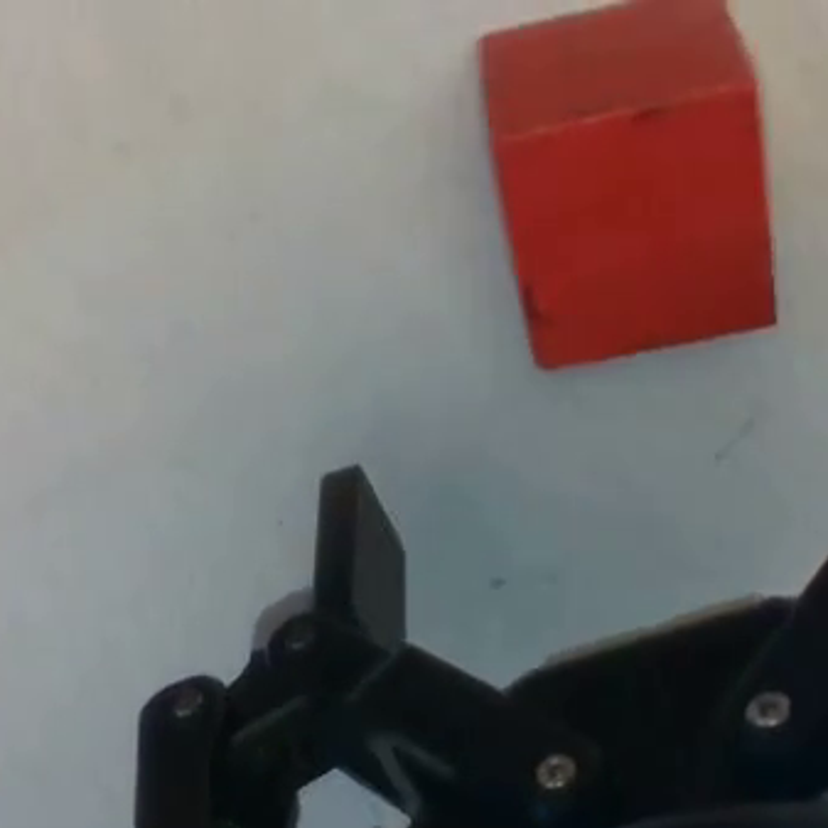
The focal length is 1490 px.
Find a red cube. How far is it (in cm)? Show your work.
Location: (632, 180)
Edges: (499, 204), (764, 151)
Apparent size = sqrt((764 - 499)^2 + (204 - 151)^2) = 270 px
Actual size: about 4.7 cm
Distance = focal length * actual size / apparent size = 1490 * 4.7 / 270 = 25.9 cm
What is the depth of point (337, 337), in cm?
34.3
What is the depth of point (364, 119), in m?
0.310
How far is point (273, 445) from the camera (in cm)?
36.3
